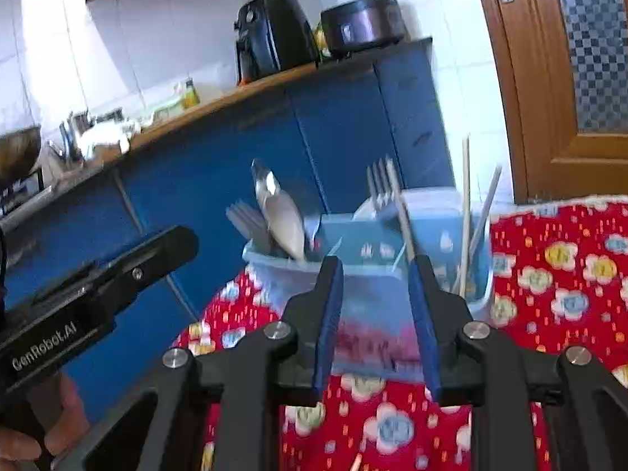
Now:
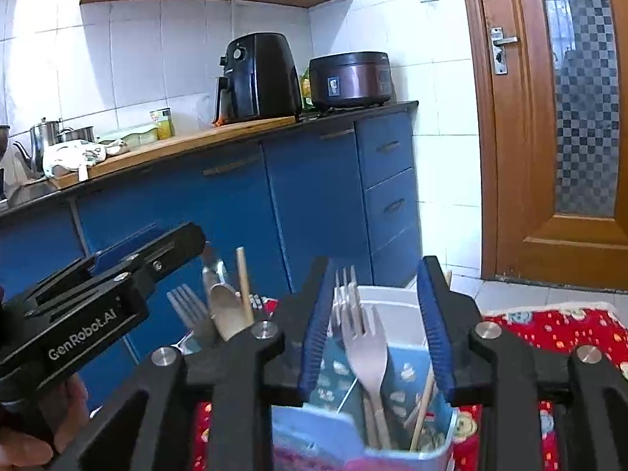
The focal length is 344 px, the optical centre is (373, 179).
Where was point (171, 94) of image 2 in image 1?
[191, 66]
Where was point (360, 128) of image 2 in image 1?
[380, 67]
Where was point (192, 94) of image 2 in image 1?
[212, 62]
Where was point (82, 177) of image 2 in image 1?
[124, 149]
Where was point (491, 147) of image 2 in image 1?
[509, 73]
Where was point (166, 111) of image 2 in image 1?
[189, 82]
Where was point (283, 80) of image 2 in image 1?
[298, 33]
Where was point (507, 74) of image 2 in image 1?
[514, 1]
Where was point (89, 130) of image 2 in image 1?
[118, 112]
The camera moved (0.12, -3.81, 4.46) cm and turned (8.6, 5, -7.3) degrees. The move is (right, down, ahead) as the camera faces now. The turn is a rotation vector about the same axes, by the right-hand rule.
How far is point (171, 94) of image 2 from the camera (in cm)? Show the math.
In image 1: (191, 66)
Lens distortion: too large to triangulate
Estimated depth ≈ 102.8 cm
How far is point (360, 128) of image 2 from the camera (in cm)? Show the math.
In image 1: (380, 67)
Lens distortion: small
Without the rotation = (380, 67) rotated by (-8.6, -5, 7.3) degrees = (361, 122)
Parallax in y = 122 - 128 = -6 px, too small to triangulate
Estimated depth ≈ 113.3 cm
